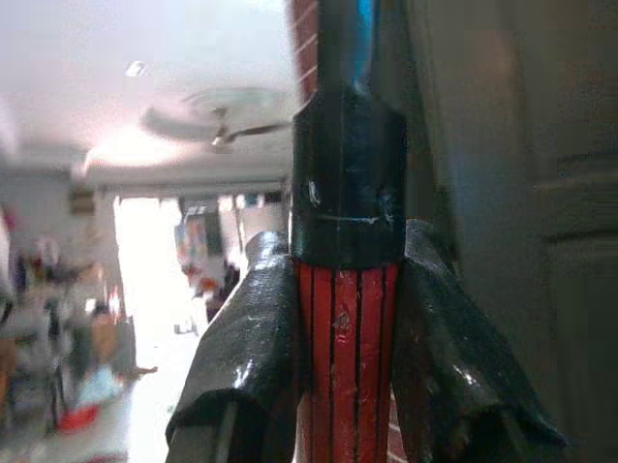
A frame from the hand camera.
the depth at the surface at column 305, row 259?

0.072 m

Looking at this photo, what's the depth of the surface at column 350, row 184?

0.067 m

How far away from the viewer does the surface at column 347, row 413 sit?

0.077 m

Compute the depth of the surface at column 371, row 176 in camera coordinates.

0.067 m

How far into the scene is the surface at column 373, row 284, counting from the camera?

0.070 m

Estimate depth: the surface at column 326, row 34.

0.066 m

